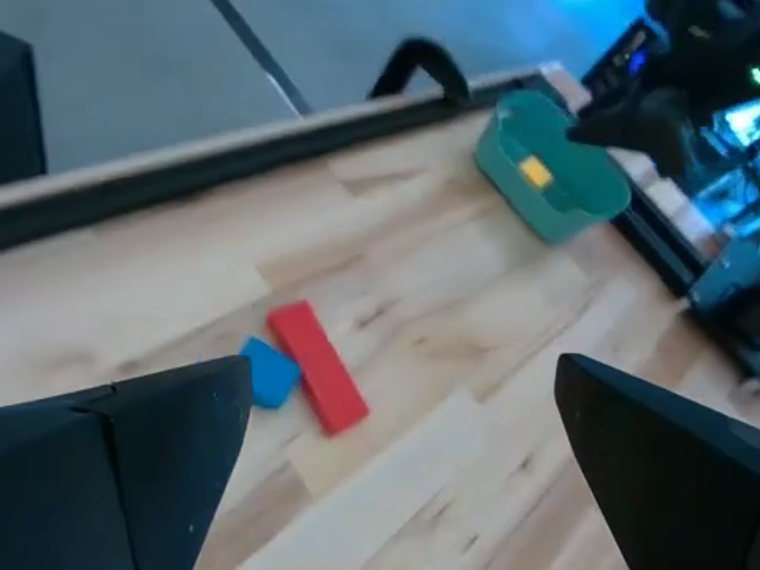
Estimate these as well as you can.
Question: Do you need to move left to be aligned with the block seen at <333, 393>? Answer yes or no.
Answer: Yes.

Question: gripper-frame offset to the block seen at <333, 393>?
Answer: 1.1 in left, then 4.7 in down, then 7.6 in forward.

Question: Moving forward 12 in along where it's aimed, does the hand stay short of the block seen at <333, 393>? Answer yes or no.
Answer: No.

